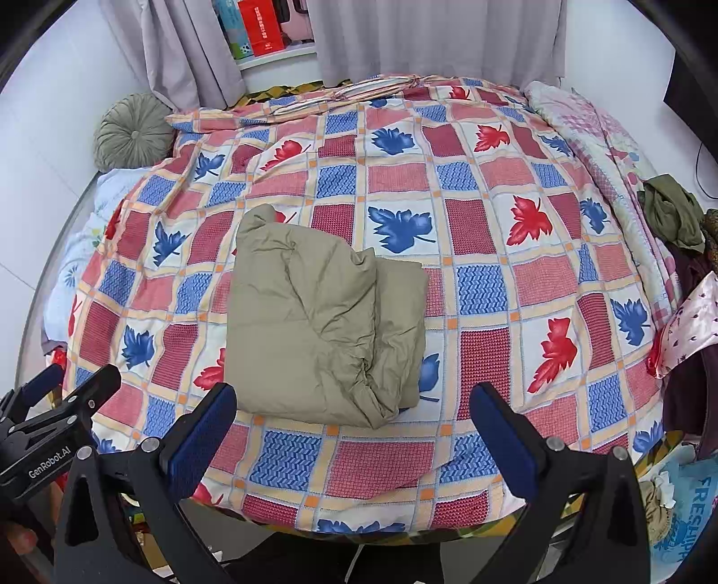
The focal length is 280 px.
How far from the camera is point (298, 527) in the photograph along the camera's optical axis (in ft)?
1.04

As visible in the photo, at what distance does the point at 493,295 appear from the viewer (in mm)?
456

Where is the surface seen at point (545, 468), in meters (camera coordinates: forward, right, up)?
(0.055, 0.056, -0.046)

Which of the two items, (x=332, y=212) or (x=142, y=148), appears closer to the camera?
(x=332, y=212)

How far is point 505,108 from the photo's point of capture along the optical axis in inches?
25.57

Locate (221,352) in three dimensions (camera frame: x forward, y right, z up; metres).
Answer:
(0.477, -0.245, -0.086)

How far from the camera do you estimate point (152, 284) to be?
0.56 meters

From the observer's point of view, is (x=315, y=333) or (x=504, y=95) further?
(x=504, y=95)

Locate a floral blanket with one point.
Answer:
(601,134)

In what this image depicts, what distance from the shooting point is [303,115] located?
0.72 m

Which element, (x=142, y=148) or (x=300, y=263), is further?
(x=142, y=148)

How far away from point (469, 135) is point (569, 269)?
1.537ft

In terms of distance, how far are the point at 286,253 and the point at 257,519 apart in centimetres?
44.2

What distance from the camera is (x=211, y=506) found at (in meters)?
0.35

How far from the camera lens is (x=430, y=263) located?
19.82 inches

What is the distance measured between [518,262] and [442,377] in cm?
28.4

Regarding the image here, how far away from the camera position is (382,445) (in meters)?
0.38

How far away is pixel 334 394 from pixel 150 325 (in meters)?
0.49

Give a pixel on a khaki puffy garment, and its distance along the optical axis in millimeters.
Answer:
[318,324], 366 millimeters
